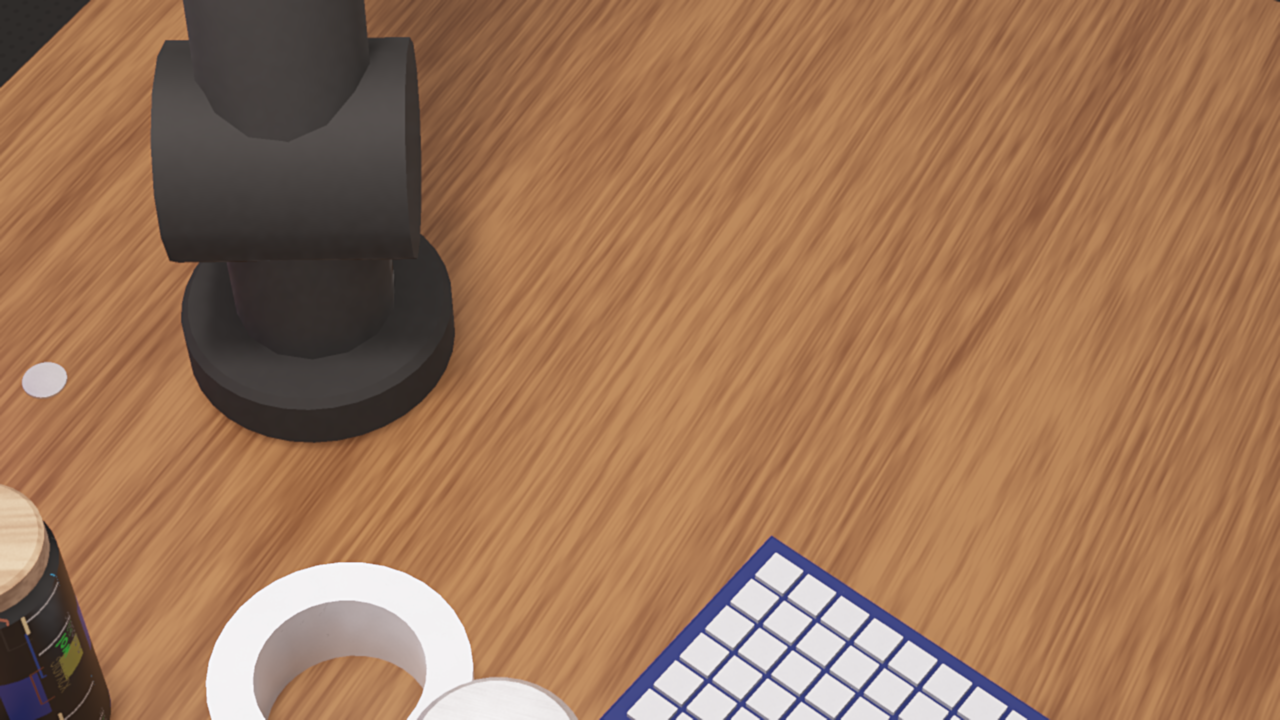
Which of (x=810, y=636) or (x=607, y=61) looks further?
(x=607, y=61)

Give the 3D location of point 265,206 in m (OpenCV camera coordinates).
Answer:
(-0.168, -0.069, 0.996)

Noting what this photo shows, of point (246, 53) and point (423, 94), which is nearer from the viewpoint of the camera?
point (246, 53)

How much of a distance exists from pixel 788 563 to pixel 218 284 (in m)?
0.323

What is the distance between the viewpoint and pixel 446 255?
3.892 ft

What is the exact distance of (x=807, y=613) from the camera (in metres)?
1.033

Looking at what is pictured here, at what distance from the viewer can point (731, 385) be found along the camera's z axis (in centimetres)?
113.4

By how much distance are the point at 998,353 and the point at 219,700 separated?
1.437ft

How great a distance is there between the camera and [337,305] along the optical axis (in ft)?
3.513

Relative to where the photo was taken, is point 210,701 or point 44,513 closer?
point 210,701

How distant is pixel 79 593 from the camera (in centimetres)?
105.2

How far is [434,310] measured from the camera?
1117 mm

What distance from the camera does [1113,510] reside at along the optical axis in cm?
108.8

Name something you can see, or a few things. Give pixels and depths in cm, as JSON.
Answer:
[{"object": "coin", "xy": [44, 380], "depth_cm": 112.8}]

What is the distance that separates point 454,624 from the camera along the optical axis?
3.240 feet

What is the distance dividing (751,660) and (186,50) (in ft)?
1.241

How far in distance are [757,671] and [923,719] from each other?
0.255ft

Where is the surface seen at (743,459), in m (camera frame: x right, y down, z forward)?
(0.051, 0.049, 1.105)
